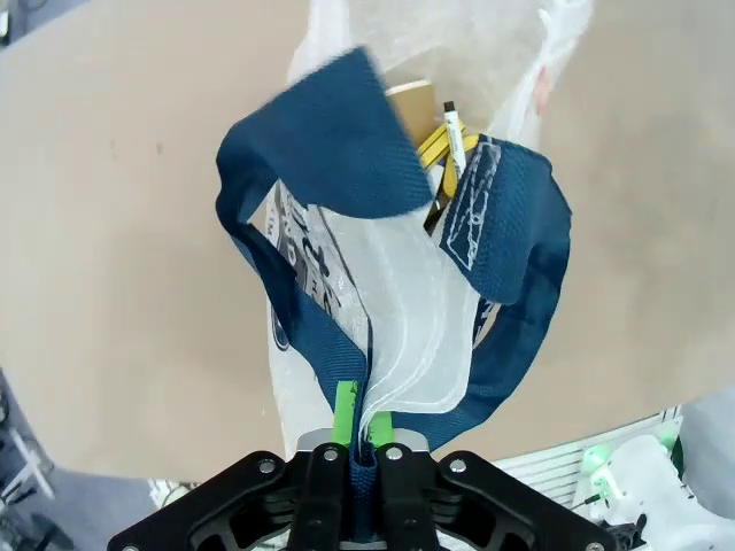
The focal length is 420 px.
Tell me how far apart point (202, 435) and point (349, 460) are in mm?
415

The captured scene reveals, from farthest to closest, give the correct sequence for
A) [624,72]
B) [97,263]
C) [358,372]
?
1. [97,263]
2. [624,72]
3. [358,372]

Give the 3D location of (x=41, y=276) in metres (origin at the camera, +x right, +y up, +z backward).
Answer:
(-0.381, 0.006, -0.384)

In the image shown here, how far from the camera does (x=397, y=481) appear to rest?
0.090m

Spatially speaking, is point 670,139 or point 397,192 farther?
point 670,139

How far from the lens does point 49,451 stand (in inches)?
18.47

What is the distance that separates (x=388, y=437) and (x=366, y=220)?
0.064 m

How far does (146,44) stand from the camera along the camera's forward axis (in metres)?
0.316

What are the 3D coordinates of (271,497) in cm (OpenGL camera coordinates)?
(-2.3, -5.3, -9.0)

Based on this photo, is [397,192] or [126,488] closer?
[397,192]

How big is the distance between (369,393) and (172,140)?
1.077ft

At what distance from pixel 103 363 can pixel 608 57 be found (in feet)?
2.101

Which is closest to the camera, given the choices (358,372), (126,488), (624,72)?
(358,372)

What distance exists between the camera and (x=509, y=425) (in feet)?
1.448

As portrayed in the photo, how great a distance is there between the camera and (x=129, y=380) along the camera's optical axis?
0.423m

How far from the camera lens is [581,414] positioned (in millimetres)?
441

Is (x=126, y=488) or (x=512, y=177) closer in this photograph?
(x=512, y=177)

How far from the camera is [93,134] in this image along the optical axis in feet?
1.116

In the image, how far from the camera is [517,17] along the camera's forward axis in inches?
12.16

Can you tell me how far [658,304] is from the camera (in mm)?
398

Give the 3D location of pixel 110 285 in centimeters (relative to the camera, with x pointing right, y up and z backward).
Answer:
(-27.3, -0.4, -38.8)

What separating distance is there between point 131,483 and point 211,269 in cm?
191.7

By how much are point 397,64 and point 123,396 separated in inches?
18.41
